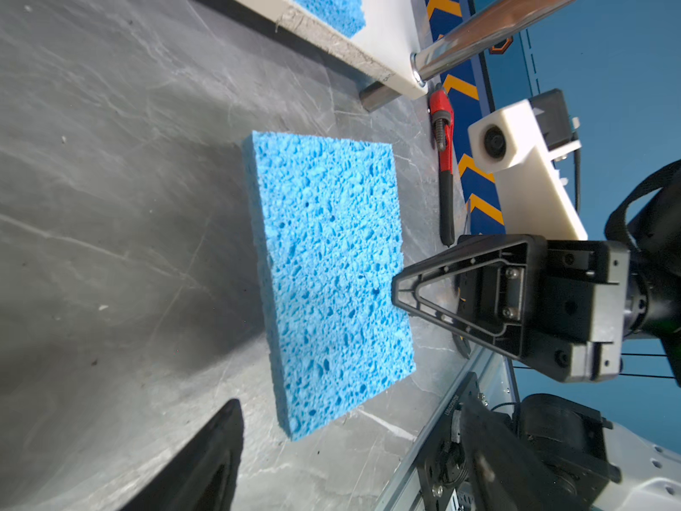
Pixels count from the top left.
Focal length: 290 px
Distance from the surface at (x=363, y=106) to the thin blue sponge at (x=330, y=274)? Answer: about 9.4 in
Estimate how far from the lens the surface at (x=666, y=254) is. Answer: about 6.6 in
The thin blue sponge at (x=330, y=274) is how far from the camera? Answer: about 5.6 in
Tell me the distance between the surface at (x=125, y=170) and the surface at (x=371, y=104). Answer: about 9.7 in
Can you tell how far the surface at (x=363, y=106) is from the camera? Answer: about 12.3 in
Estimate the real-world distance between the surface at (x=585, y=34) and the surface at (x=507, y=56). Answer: about 4.6 in
